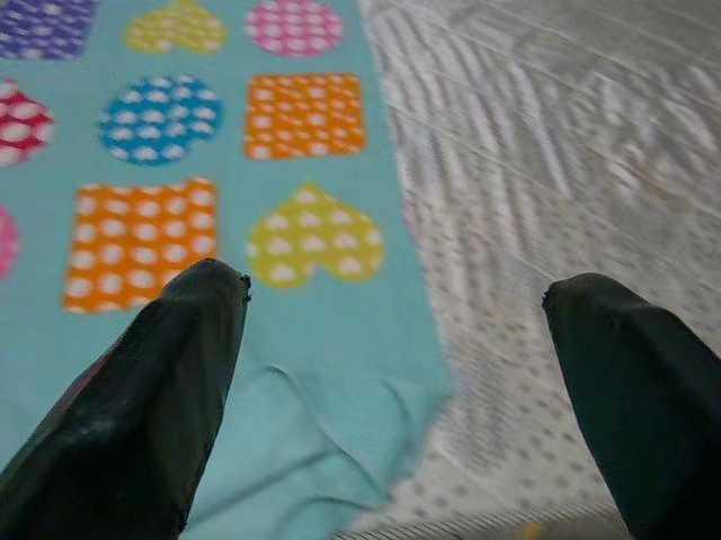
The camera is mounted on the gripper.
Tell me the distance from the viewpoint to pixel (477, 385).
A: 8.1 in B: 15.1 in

B

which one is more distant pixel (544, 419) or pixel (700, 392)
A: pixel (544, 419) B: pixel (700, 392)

A

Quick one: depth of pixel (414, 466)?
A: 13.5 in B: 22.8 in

A

